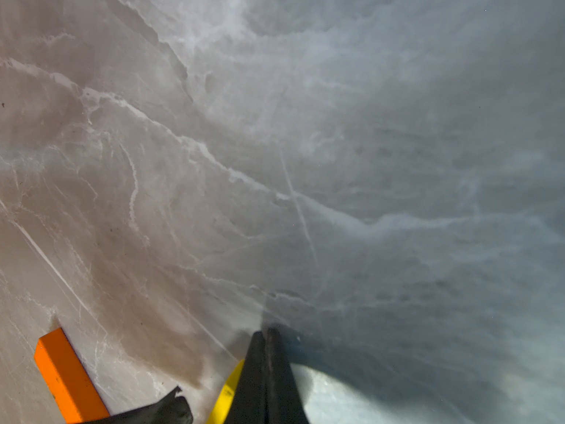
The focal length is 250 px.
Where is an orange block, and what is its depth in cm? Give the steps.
Location: (78, 399)
Edge pixels: (49, 390), (84, 371)
Size in the image = sqrt((84 - 49)^2 + (390 - 371)^2) = 40 px
Physical size ≈ 2.9 cm
Distance from the camera = focal length * physical size / size in the image = 250 * 2.9 / 40 = 18.1 cm
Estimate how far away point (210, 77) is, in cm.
9.2
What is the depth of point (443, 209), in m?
0.064
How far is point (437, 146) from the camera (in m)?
0.063
